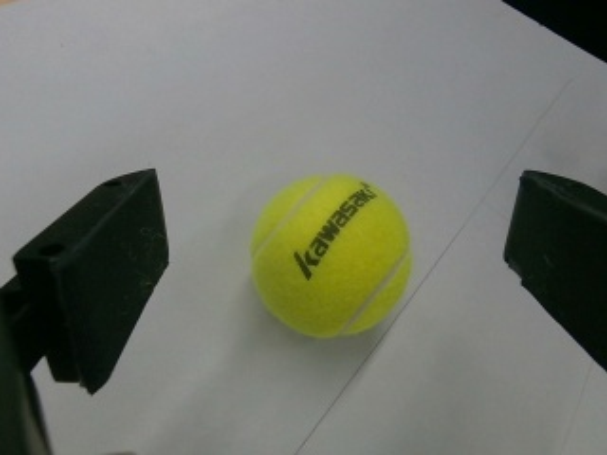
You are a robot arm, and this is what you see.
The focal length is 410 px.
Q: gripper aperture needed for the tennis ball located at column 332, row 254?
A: around 58 mm
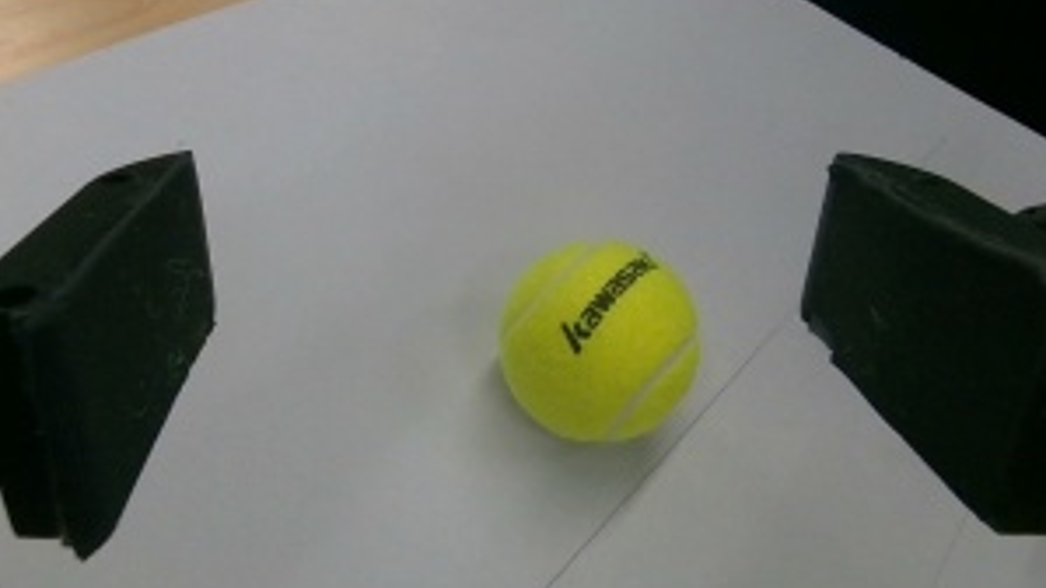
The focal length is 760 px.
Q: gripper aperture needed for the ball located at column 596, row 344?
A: around 60 mm
